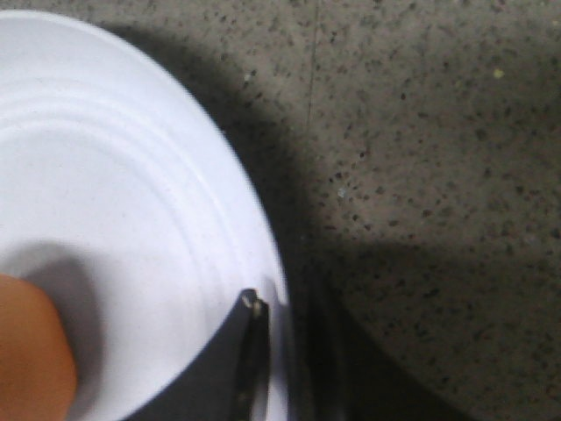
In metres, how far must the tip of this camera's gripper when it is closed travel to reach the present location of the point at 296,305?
0.024

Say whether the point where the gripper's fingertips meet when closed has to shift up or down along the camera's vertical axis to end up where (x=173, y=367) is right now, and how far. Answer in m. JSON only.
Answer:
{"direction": "down", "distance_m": 0.025}

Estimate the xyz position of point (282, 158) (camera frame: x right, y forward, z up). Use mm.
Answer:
(2, 144, 14)

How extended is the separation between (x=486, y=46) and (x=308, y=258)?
83 millimetres

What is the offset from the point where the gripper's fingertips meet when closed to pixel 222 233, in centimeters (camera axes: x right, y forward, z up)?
(-2.0, 1.7, 2.2)

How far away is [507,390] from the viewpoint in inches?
4.73

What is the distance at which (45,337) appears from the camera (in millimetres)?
142

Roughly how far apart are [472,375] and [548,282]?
3.3 cm

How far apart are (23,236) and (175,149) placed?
0.080m

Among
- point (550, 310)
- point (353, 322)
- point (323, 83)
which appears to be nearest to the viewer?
point (353, 322)

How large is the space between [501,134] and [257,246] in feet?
0.252

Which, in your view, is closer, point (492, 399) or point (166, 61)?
point (492, 399)

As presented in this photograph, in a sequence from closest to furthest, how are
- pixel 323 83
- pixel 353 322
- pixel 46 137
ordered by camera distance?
pixel 353 322 → pixel 323 83 → pixel 46 137

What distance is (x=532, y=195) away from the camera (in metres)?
0.121

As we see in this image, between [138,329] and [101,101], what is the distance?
0.264ft

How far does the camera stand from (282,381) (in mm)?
109

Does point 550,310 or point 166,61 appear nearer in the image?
point 550,310

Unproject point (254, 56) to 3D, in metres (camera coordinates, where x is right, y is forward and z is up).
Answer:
(-0.008, 0.150, 0.050)

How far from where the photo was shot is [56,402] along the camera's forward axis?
0.139 metres

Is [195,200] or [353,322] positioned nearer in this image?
[353,322]

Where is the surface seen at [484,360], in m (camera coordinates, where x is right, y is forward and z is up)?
(0.058, 0.122, -0.045)

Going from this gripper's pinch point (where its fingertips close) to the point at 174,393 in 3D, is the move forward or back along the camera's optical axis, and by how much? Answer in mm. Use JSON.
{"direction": "back", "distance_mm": 48}

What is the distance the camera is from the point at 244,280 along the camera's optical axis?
0.129 m

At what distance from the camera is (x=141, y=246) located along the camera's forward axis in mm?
154

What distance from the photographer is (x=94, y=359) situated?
157 mm

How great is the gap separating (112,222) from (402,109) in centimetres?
10.8

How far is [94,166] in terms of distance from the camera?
0.159 m
